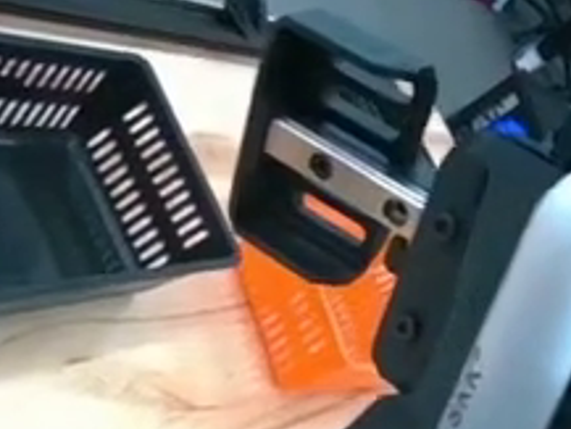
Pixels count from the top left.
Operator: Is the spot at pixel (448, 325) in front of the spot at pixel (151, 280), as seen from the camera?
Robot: Yes.
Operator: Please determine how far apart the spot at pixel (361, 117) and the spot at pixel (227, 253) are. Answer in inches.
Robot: 8.5
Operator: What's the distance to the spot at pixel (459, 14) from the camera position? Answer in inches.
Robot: 150.9
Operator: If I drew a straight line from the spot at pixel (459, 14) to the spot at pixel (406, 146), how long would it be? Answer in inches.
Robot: 150.6
